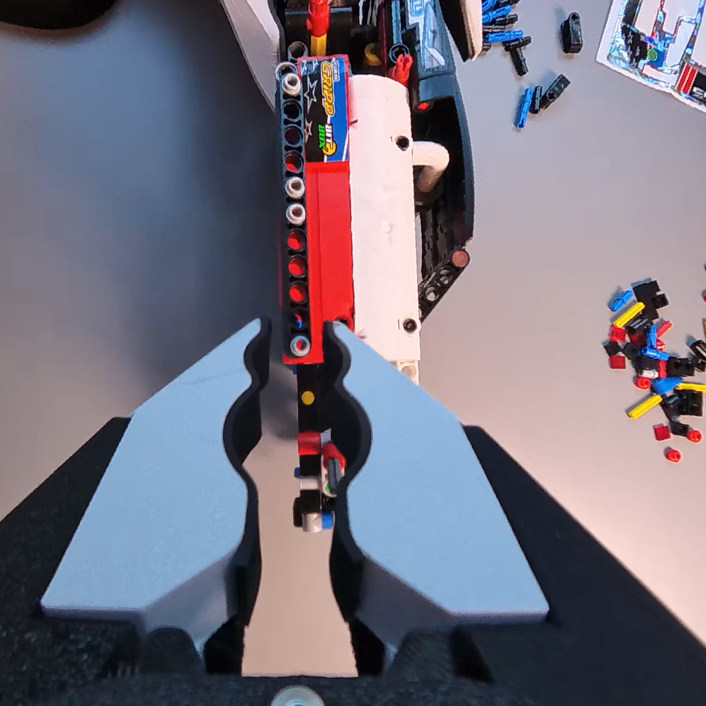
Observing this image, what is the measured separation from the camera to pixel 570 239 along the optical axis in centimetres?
32.9

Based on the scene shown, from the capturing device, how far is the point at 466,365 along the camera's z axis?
0.30 meters

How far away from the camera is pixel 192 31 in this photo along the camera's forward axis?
11.07 inches

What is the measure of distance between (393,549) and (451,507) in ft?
0.04

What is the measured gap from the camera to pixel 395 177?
0.17m

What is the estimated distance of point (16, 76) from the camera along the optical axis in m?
0.25

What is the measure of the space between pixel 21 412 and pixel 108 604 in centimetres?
22.3

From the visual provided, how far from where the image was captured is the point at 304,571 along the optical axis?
0.26 metres

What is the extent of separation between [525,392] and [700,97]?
24.0 cm

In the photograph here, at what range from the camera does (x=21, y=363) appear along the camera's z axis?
0.24m

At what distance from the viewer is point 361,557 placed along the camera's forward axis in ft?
0.23

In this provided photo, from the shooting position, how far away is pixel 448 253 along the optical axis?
19.3 cm

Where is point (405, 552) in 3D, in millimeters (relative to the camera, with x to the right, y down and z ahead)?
(7, 29, 71)

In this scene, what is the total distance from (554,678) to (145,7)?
34.7 cm

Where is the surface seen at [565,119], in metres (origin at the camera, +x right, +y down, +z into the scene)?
(0.133, -0.147, 0.338)

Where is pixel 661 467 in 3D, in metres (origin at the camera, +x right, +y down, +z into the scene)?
(0.189, 0.072, 0.327)
